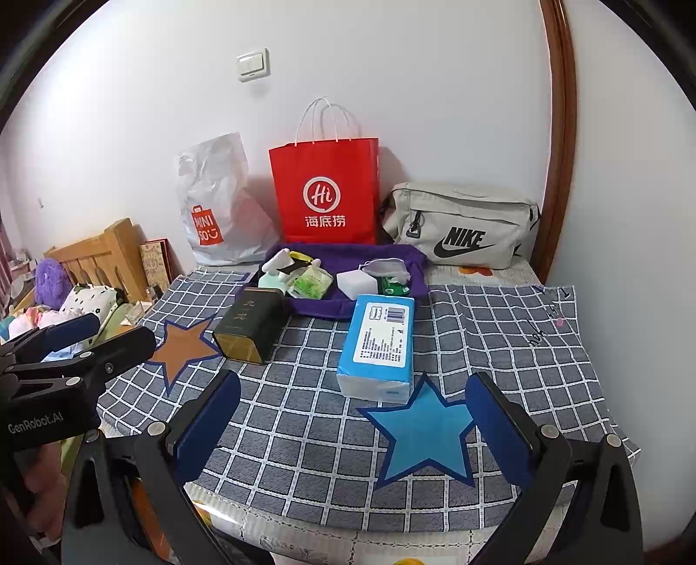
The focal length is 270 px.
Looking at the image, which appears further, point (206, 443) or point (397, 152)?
point (397, 152)

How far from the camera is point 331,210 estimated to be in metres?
0.585

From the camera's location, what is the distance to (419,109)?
51.8 cm

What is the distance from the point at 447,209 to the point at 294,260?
357 millimetres

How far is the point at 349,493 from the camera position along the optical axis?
0.769 feet

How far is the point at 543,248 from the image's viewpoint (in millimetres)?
638

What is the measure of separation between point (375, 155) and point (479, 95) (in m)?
0.322

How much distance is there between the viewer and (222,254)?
0.611 m

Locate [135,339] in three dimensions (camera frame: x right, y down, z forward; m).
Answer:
(-0.115, 0.023, 0.106)

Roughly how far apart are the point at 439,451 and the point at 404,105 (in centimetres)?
69.0

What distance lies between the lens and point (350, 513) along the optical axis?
0.213 meters

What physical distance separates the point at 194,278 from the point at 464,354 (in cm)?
63.2

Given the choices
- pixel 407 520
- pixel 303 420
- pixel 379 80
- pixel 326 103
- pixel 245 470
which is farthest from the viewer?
pixel 326 103

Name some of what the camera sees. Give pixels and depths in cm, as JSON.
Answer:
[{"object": "blue tissue pack", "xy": [379, 346], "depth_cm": 33.9}, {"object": "desk", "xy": [305, 435], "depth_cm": 29.7}]

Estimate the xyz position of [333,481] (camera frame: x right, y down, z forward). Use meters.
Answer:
(-0.023, 0.209, 0.249)

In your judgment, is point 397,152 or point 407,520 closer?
point 407,520

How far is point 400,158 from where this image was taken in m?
0.604

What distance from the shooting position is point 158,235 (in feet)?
2.692
